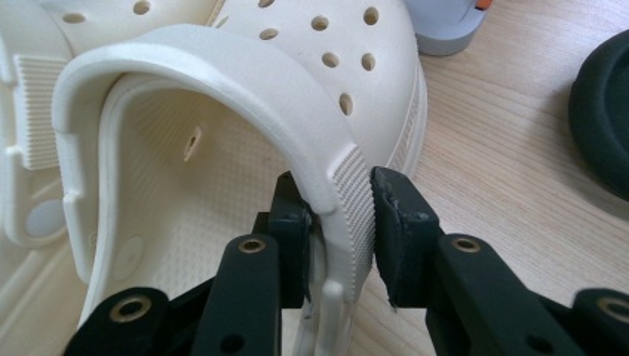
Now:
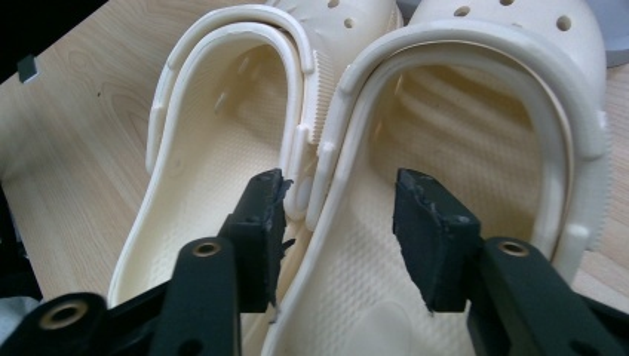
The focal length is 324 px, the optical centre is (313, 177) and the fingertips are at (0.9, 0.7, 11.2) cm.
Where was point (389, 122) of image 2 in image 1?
[213, 129]
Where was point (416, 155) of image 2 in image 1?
[243, 166]
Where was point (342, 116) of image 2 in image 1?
[76, 158]
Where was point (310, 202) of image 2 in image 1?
[75, 258]
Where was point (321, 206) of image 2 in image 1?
[91, 261]
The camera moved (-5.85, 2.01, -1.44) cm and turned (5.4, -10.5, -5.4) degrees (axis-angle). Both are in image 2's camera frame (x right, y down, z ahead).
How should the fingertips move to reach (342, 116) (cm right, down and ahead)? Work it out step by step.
Same point in image 1: (76, 158)
Lens distortion: small
Corrected for the turn = (76, 158) rotated by (-5.4, 10.5, 5.4) degrees = (159, 172)
Parallax in x = 159 - 342 = -183 px
Pixels from centre = 159 - 313 = -154 px
Depth = (focal length * move right - pixels from centre * move ahead) / parallax = (324 * (-5.85) - (-154) * (-1.44)) / (-183) = (-1895.4 - 221.76) / (-183) = -2117.16 / (-183) = 11.6 cm
Right of the camera = (x - centre x) * depth / focal length = (342 - 313) * 11.6 / 324 = 1.0 cm
Down from the camera = (y - centre y) * depth / focal length = (116 - 177) * 11.6 / 324 = -2.2 cm
Offset = (right, down, depth) - fingertips = (1.0, -2.2, 11.6) - (0.9, 0.7, 11.2) = (0.1, -2.9, 0.4) cm
Between the fingers? no
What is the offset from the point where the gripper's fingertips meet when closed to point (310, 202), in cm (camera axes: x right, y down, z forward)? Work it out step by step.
Same point in image 1: (75, 258)
Lens distortion: small
Corrected for the turn = (75, 258) rotated by (-5.4, 10.5, 5.4) degrees = (145, 262)
Parallax in x = 145 - 310 = -165 px
Pixels from centre = 145 - 313 = -168 px
Depth = (focal length * move right - pixels from centre * move ahead) / parallax = (324 * (-5.85) - (-168) * (-1.44)) / (-165) = (-1895.4 - 241.92) / (-165) = -2137.32 / (-165) = 13.0 cm
Right of the camera = (x - centre x) * depth / focal length = (310 - 313) * 13.0 / 324 = -0.1 cm
Down from the camera = (y - centre y) * depth / focal length = (202 - 177) * 13.0 / 324 = 1.0 cm
Offset = (right, down, depth) - fingertips = (-0.1, 1.0, 13.0) - (0.9, 0.7, 11.2) = (-1.0, 0.3, 1.8) cm
Between the fingers? no
